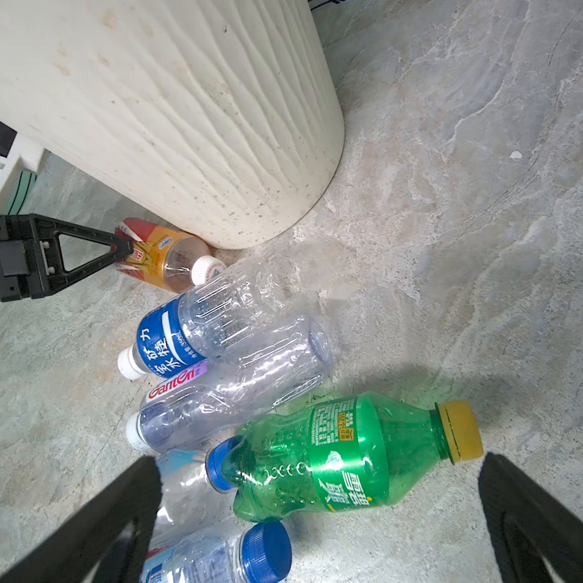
Prompt: To list the yellow cap near (x=465, y=446) ahead of the green bottle near (x=339, y=456) when naming things across the image from one edge to the other, which edge, left or right, do you begin at?
A) left
B) right
Response: B) right

Prompt: If the green bottle near (x=339, y=456) and the yellow cap near (x=465, y=446) traded places in a tray, with the green bottle near (x=339, y=456) moving to where the yellow cap near (x=465, y=446) is, which way in the image would the green bottle near (x=339, y=456) move, left or right?
A) left
B) right
Response: B) right

